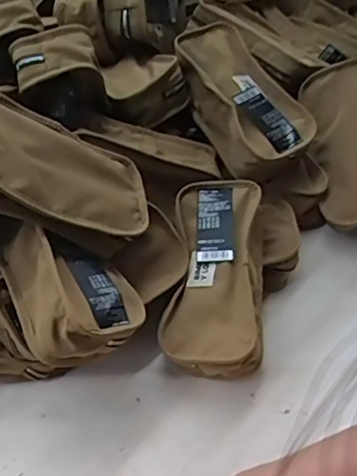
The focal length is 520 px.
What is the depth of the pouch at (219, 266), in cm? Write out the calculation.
Edge pixels: (210, 181), (210, 376)
Real size ~ 19.0 cm
Size in pixels = 376 - 181 = 195 px
Distance = focal length * real size / size in pixels = 520 * 19.0 / 195 = 50.7 cm
